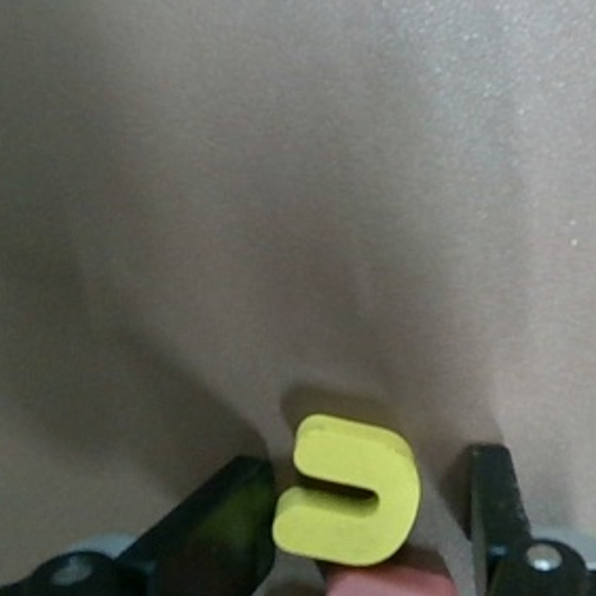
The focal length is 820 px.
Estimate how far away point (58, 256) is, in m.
0.14
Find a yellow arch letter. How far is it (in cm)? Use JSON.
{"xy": [347, 487], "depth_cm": 15.0}
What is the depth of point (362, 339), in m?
0.15
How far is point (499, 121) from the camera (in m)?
0.15
